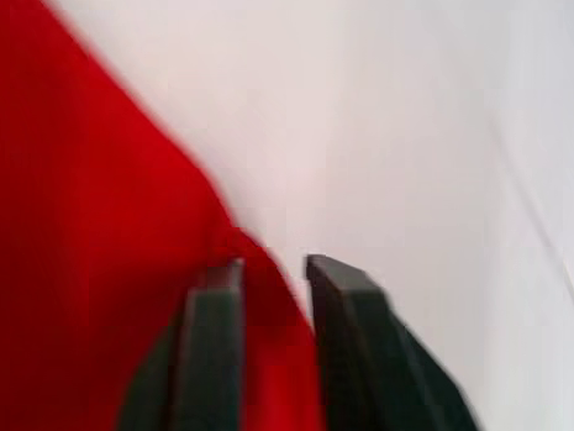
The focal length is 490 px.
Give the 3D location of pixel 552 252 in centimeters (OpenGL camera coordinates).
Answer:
(9.5, -1.3, -18.1)

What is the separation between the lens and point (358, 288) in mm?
77

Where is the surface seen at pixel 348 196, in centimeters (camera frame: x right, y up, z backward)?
(1.6, 0.5, -12.9)

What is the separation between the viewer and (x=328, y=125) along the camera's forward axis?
0.420ft

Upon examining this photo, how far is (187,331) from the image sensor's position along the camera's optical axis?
6.7cm

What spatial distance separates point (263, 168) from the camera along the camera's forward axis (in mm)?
113

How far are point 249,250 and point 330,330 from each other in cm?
3.2

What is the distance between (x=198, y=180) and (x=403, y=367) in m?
0.06

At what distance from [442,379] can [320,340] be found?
0.080 feet

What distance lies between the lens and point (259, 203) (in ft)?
0.36

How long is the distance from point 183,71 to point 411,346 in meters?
0.07

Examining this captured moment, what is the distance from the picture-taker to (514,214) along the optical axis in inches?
6.71

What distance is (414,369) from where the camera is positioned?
67 millimetres

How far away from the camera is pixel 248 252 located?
0.346 ft

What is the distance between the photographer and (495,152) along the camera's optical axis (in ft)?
0.54

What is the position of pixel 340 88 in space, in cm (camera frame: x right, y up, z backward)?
(1.4, 3.4, -13.2)
